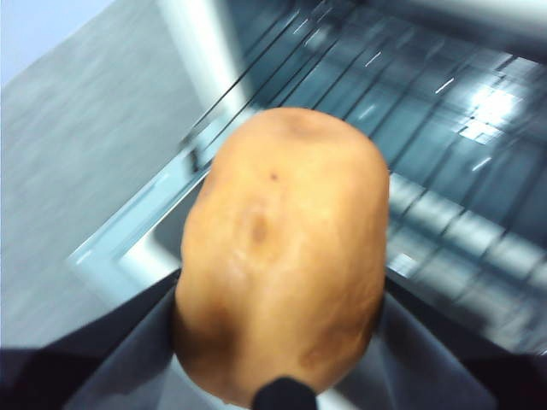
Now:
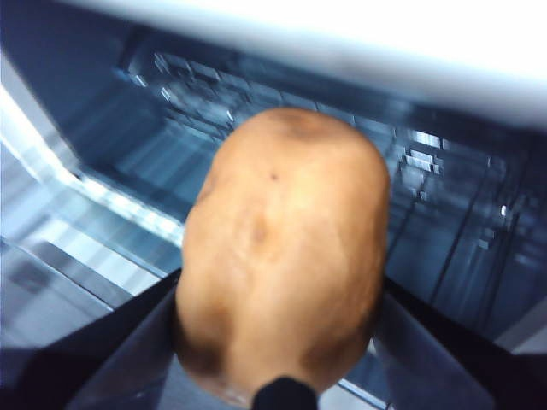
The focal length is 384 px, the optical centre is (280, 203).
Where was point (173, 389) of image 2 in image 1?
hidden
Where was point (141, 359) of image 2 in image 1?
on the gripper
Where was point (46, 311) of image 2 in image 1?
hidden
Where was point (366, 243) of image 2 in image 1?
moved
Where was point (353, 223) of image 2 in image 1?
moved
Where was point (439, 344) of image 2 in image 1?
on the gripper
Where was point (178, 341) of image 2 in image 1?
on the gripper
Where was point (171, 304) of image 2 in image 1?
on the gripper
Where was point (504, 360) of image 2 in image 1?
on the gripper
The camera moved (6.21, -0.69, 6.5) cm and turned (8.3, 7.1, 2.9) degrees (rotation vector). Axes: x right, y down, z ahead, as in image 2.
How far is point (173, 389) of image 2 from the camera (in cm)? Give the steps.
Same point in image 1: hidden, so can't triangulate
Depth by eye ≈ 21.4 cm
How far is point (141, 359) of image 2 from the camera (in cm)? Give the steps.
Same point in image 1: it moves with the camera, so can't triangulate
Depth by eye ≈ 9.4 cm
